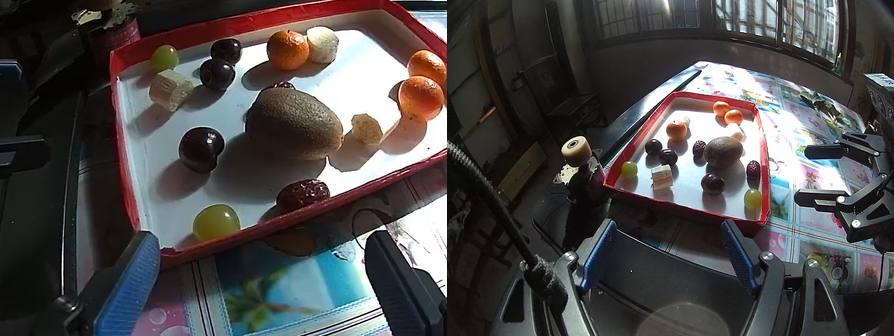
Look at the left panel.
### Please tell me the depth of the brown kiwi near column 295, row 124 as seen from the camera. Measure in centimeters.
The camera is 20.1 centimeters from the brown kiwi near column 295, row 124.

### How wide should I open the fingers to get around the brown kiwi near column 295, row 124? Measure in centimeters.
That'd be about 5.9 centimeters.

